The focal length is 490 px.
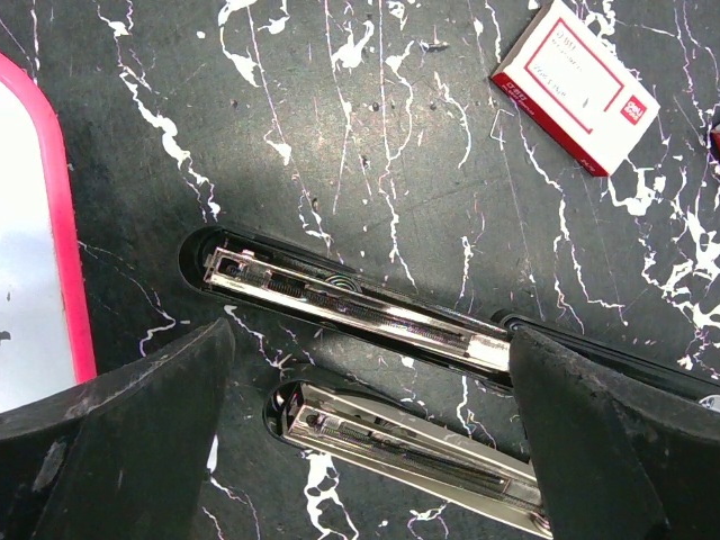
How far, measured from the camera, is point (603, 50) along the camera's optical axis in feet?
0.661

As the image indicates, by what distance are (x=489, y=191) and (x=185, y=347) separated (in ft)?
0.483

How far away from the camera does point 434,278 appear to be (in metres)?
0.215

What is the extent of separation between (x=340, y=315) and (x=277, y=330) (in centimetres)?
3.7

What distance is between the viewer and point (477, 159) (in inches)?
8.27

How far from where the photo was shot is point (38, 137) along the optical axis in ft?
0.428

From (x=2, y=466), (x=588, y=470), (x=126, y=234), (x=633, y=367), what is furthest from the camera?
(x=633, y=367)

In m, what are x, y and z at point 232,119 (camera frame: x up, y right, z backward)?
(0.058, -0.049, -0.190)

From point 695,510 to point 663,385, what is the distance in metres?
0.210

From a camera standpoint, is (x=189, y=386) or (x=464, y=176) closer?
(x=189, y=386)

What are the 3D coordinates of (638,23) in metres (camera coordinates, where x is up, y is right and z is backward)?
(0.111, 0.126, -0.214)

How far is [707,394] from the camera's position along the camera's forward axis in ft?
0.811

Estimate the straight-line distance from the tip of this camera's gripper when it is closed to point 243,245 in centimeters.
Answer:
5.7

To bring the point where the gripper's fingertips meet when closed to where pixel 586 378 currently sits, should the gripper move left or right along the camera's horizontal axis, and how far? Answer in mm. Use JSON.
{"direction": "right", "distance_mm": 43}

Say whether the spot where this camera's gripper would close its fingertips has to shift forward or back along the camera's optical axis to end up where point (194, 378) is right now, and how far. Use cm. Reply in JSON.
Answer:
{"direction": "back", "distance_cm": 2.9}

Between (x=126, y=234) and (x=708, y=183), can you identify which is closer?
(x=126, y=234)

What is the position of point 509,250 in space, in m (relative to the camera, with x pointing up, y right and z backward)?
(0.009, 0.068, -0.220)

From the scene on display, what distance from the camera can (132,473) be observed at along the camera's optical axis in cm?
9.1

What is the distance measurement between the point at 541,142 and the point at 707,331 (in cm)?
13.9

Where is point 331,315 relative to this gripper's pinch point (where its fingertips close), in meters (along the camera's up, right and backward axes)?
(0.002, -0.013, -0.032)

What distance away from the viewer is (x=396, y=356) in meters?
0.218

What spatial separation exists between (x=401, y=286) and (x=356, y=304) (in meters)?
0.036

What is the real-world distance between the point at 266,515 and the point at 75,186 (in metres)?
0.159

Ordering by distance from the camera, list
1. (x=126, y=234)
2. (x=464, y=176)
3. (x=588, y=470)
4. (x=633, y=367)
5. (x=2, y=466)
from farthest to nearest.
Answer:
(x=633, y=367) → (x=464, y=176) → (x=126, y=234) → (x=588, y=470) → (x=2, y=466)

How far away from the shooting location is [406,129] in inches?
7.98

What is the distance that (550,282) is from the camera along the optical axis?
0.226 metres

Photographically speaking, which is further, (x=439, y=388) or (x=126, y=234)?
(x=439, y=388)
